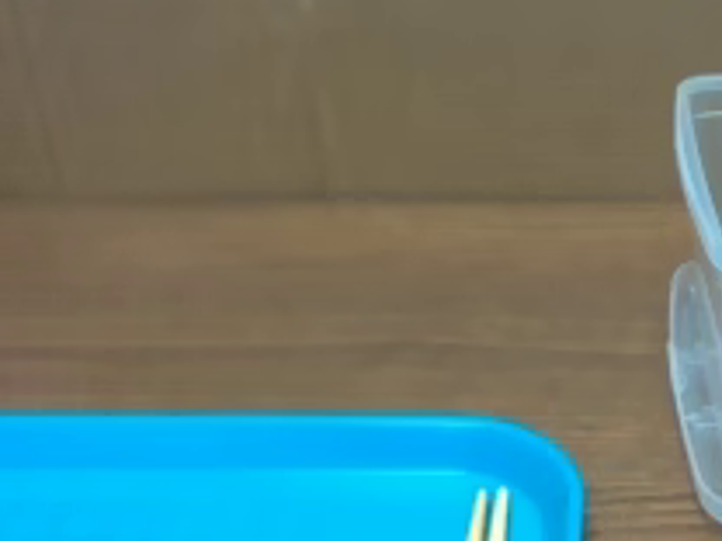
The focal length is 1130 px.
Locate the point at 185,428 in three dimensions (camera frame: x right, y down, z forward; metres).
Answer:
(-0.060, 0.057, 0.441)

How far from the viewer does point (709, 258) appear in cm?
35.1

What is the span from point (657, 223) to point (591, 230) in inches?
1.48

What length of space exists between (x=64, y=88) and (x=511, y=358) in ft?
1.022

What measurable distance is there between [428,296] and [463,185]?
114 mm

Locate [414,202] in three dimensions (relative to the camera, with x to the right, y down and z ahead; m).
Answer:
(0.033, -0.038, 0.652)

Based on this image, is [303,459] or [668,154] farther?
[668,154]

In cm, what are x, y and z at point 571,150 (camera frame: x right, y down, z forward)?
(11.7, -6.7, 61.9)

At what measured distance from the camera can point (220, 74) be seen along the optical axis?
0.641 m

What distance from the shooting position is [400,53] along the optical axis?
0.613m

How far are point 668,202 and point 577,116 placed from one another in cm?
7.3

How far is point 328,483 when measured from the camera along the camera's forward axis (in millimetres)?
421

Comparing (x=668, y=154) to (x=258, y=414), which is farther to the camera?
(x=668, y=154)

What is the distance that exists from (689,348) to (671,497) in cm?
10.1

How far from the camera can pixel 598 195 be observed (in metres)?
0.628

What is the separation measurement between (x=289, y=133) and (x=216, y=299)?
0.124m

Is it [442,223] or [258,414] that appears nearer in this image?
[258,414]

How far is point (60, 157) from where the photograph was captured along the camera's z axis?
685 mm

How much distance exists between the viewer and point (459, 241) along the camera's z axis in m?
0.604

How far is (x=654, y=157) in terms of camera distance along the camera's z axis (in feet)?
2.004

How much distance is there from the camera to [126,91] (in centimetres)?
65.6
